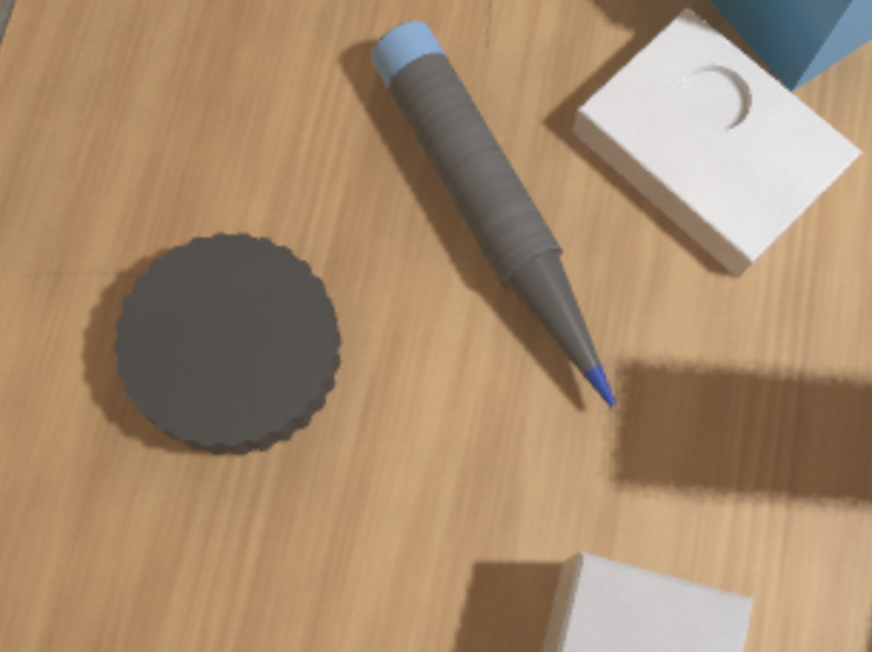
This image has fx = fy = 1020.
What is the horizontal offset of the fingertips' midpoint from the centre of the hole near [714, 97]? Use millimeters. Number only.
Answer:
158
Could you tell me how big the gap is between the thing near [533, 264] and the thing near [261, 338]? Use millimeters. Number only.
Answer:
41
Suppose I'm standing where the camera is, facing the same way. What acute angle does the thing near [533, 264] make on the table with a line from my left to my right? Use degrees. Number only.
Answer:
62
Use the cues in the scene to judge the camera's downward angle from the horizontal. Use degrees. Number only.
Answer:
73
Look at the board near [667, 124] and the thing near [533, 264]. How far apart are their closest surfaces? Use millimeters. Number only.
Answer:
23
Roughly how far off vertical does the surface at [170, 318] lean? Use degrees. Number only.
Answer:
90
